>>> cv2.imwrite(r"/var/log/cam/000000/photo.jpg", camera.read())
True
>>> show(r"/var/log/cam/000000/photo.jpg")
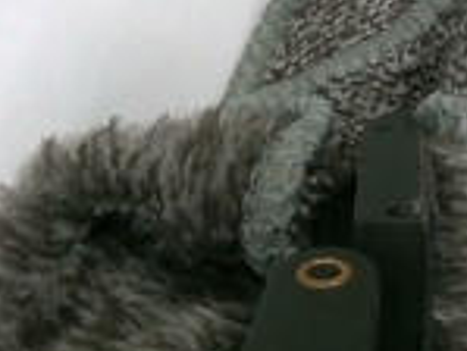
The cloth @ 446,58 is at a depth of 9.1 centimetres.
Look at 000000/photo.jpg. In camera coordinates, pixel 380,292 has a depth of 6.6 centimetres.
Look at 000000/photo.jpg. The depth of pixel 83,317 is 10.1 centimetres.
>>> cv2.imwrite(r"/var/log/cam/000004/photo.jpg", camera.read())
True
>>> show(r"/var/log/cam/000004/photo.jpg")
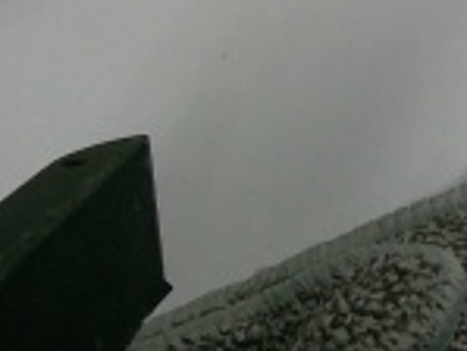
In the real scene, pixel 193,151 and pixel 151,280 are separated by 7.2 centimetres, point to point.
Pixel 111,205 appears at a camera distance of 8.5 centimetres.
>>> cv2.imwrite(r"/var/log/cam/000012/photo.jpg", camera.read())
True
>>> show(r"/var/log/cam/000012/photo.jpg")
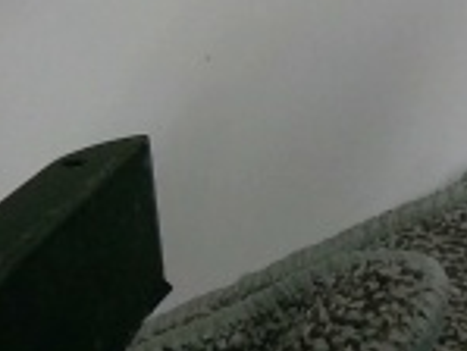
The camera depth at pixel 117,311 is 8.8 centimetres.
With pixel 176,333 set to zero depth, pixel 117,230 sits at -3.5 centimetres.
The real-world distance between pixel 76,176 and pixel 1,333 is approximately 2.3 centimetres.
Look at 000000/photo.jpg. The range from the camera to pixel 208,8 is 16.6 centimetres.
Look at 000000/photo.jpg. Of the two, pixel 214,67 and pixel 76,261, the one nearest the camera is pixel 76,261.
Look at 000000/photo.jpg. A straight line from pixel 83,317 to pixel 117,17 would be 8.8 centimetres long.
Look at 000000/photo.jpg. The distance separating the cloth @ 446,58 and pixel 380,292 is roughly 4.1 centimetres.
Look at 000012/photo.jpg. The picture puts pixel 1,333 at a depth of 6.9 centimetres.
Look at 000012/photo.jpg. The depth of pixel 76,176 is 8.7 centimetres.
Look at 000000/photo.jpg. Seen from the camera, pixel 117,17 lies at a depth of 16.8 centimetres.
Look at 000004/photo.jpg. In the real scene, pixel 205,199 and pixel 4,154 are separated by 4.8 centimetres, point to point.
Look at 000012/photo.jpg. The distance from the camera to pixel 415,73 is 15.9 centimetres.
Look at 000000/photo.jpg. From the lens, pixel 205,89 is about 16.0 centimetres away.
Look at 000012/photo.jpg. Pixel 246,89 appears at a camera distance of 16.6 centimetres.
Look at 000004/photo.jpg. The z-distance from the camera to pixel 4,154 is 17.3 centimetres.
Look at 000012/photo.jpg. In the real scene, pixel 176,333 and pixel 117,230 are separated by 4.1 centimetres, point to point.
